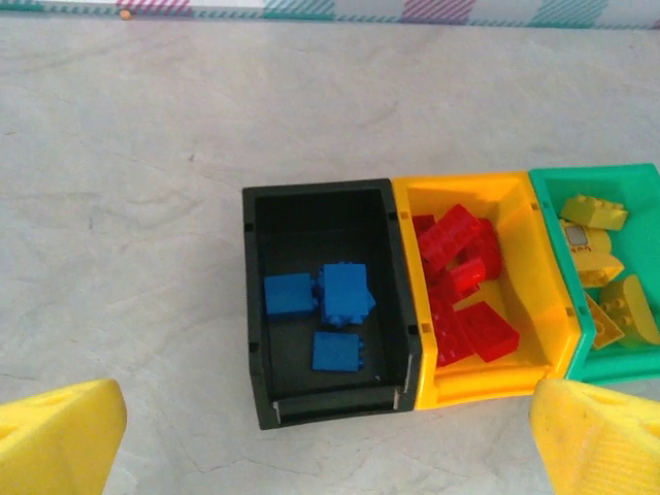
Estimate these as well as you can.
The direct distance between the black bin @ column 251, row 309 and the yellow-orange bin @ column 547, row 299 works out to 231 millimeters.
The z-distance from the camera to the black bin @ column 251, row 309 is 285 millimeters.
In the real scene, the surface at column 234, row 38 and the surface at column 284, row 122 are separated by 131 millimeters, point to point.
Straight-line distance, the surface at column 192, row 155 to the surface at column 458, row 397: 335 millimeters.
Depth-wise, of the surface at column 549, row 276 and the surface at column 234, row 38, the nearer is the surface at column 549, row 276.
The range from the camera to the yellow-orange bin @ column 547, row 299 is 319 millimeters.
The surface at column 510, row 275 has a depth from the camera of 364 millimeters.
